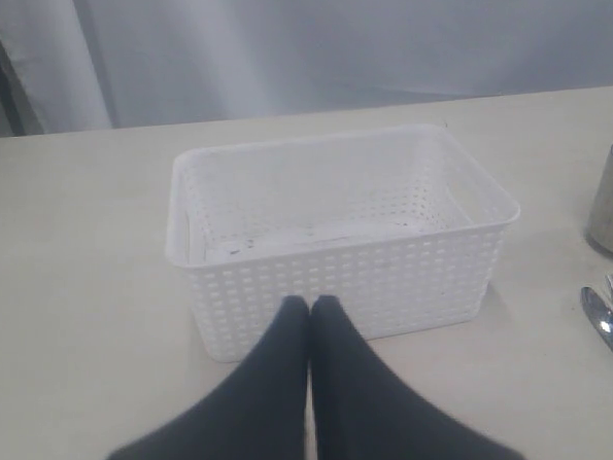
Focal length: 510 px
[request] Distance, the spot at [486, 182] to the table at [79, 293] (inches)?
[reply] Roughly 12.7 in.
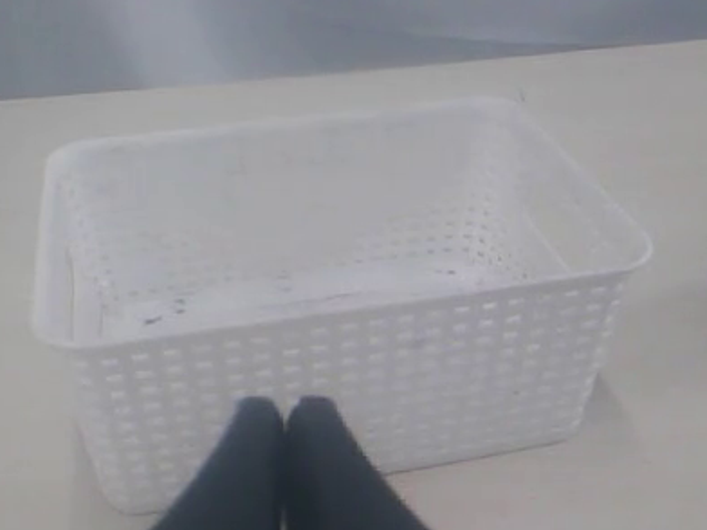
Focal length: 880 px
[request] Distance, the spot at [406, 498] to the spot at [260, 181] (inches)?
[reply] Roughly 6.5 in.
